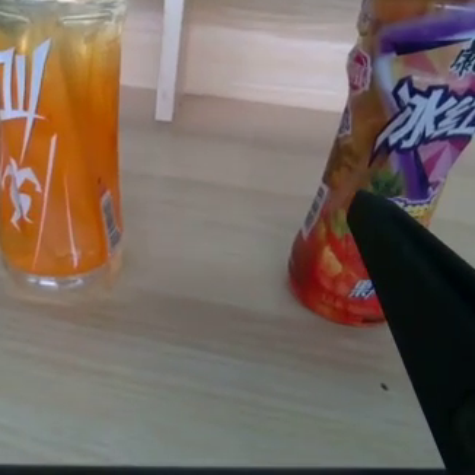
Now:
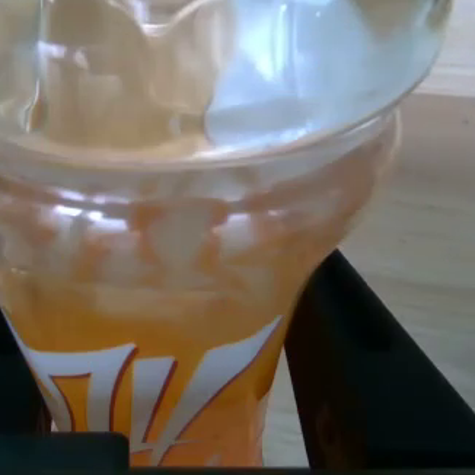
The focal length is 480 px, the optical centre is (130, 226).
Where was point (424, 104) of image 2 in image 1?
[290, 108]
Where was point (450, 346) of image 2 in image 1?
[262, 214]
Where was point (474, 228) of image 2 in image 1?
[297, 167]
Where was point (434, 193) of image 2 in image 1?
[279, 151]
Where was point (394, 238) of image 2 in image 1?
[246, 170]
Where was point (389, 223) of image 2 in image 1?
[245, 163]
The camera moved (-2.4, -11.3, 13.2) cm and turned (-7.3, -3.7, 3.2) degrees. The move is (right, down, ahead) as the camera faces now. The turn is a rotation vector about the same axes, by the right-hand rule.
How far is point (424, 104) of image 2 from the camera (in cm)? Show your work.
In image 1: (290, 108)
Lens distortion: small
With the camera's turn undone = (290, 108) rotated by (7.3, 3.7, -3.2) degrees = (324, 26)
Parallax in x = 324 - 424 = -100 px
Pixels from centre = 324 - 130 = 194 px
Depth = (focal length · move right - pixels from centre · move ahead) / parallax = (480 · (-2.4) - 194 · 13.2) / (-100) = (-1152 - 2560.8) / (-100) = -3712.8 / (-100) = 37.1 cm
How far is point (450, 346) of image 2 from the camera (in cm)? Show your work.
In image 1: (262, 214)
Lens distortion: too large to triangulate
Depth by eye ≈ 21.2 cm
